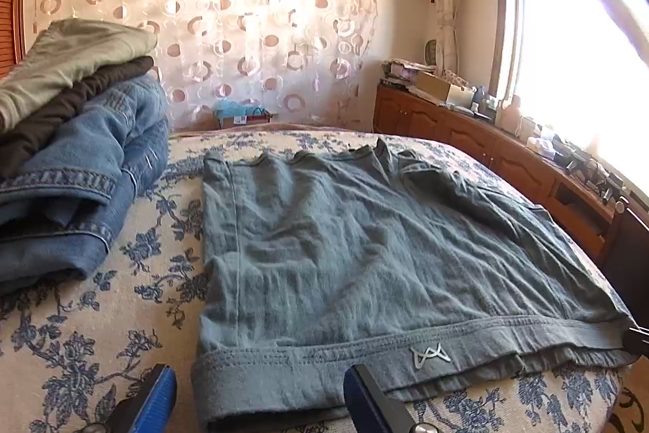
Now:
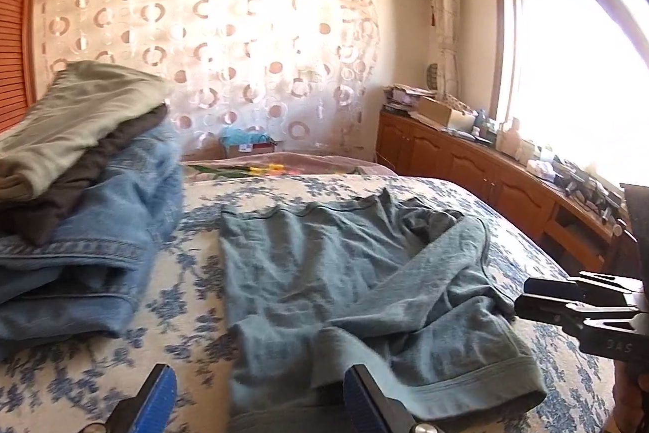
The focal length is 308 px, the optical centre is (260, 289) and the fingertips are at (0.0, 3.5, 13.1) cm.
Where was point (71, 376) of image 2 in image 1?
[35, 322]
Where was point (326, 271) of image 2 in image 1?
[315, 211]
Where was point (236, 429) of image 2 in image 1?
[206, 369]
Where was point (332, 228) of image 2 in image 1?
[323, 173]
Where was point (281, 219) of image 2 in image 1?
[268, 165]
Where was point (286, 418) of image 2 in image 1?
[267, 358]
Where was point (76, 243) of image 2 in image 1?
[42, 173]
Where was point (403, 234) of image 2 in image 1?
[401, 184]
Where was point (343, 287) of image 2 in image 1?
[333, 226]
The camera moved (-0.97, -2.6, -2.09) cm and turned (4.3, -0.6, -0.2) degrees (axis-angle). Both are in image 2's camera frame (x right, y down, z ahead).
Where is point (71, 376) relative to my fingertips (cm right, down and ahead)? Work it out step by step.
Same point in image 1: (35, 322)
Lens distortion: too large to triangulate
Estimated depth ≈ 16.8 cm
Right of the camera ≈ -12.4 cm
Down from the camera ≈ 5.7 cm
From the fingertips = (right, down, depth) - fingertips = (-12.4, 5.7, 16.8) - (0.0, 3.5, 13.1) = (-12.4, 2.2, 3.7) cm
Between the fingers? no
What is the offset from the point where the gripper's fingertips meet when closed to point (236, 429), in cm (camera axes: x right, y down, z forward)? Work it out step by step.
Same point in image 1: (206, 369)
Lens distortion: too large to triangulate
Estimated depth ≈ 13.5 cm
Right of the camera ≈ -1.1 cm
Down from the camera ≈ 6.6 cm
From the fingertips = (right, down, depth) - fingertips = (-1.1, 6.6, 13.5) - (0.0, 3.5, 13.1) = (-1.1, 3.1, 0.4) cm
Between the fingers? no
